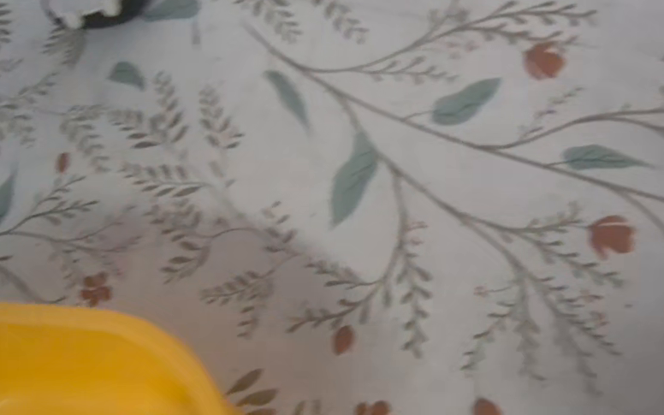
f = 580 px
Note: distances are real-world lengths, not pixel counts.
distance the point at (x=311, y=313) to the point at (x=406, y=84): 99 mm.
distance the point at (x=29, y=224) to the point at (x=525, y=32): 227 mm.
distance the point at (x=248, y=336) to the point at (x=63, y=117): 142 mm.
